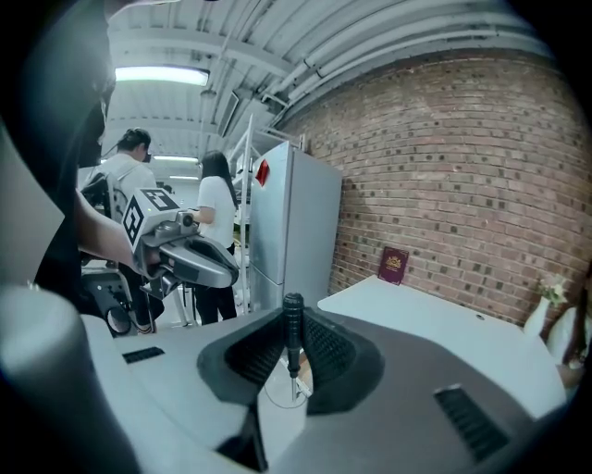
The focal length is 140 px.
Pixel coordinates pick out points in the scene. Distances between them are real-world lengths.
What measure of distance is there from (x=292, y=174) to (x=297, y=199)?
0.486 ft

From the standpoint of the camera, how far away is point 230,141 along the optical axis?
7.883ft

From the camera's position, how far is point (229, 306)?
113.8 centimetres

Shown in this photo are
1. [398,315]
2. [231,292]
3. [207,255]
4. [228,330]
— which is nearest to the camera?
[228,330]

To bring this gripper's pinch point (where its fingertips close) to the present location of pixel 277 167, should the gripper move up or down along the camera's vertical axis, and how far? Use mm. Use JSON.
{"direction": "up", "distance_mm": 483}

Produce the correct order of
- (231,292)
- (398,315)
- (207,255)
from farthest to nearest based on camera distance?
(231,292)
(398,315)
(207,255)

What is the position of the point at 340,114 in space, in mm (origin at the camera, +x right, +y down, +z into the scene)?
(454, -1206, 1062)

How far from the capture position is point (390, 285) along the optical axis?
2.529 ft

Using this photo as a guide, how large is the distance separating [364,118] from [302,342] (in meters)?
1.469

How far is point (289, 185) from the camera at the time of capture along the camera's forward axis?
0.770 meters

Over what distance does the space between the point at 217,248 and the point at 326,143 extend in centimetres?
149.1

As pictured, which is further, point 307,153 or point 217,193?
point 307,153

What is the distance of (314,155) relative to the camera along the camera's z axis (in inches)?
53.81

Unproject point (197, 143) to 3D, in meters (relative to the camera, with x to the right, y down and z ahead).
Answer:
(-2.372, -2.328, 2.658)

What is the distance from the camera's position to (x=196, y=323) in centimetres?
110.3

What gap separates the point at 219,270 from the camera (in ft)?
0.526

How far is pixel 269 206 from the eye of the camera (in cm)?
87.5

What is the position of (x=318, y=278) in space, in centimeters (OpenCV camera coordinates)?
(19.9, 32.1, 110.3)

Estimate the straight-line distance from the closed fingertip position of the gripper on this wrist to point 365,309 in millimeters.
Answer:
617

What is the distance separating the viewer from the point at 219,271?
0.159m

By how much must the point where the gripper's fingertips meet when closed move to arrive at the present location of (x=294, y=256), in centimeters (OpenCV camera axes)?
(1.0, 6.4, 78.3)

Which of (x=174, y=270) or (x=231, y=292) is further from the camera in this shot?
(x=231, y=292)

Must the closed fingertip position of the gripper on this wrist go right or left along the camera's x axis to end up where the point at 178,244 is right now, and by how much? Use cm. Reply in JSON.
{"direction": "left", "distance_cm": 15.5}

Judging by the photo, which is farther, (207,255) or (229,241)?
(229,241)

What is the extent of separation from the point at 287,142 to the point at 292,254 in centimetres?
67.0

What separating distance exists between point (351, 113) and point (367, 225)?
1041mm

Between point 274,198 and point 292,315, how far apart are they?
802 mm
